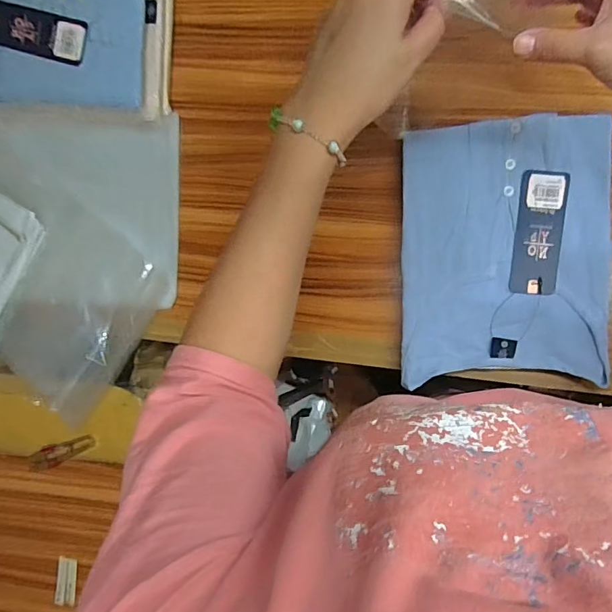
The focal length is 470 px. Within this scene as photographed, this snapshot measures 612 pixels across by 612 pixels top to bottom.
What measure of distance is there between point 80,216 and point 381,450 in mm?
544

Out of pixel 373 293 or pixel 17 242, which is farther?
pixel 17 242

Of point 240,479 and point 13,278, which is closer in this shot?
point 240,479

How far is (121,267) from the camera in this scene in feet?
2.005

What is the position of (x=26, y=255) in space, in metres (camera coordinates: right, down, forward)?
(-0.338, -0.055, 0.643)

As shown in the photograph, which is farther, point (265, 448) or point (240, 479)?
point (265, 448)

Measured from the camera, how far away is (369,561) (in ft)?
0.585

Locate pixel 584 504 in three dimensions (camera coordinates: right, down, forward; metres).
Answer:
(0.134, 0.095, 0.198)

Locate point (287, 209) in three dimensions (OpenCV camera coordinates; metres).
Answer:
(-0.009, -0.061, 0.322)

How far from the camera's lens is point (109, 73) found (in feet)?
1.879

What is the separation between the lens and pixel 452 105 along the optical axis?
50.5 centimetres

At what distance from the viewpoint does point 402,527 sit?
188mm

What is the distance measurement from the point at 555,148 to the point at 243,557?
0.466 m

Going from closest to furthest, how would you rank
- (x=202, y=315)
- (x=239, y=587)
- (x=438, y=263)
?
(x=239, y=587) → (x=202, y=315) → (x=438, y=263)

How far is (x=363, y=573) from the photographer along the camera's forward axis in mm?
175

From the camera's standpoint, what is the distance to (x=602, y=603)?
0.152m

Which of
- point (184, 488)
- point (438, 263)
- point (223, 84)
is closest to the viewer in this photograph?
point (184, 488)

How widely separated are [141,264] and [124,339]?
9.3 centimetres

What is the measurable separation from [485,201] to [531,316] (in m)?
0.128

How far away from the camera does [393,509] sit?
0.198 metres

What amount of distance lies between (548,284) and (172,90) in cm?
49.2

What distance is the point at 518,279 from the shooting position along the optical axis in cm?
46.5

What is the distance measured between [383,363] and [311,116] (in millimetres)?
298
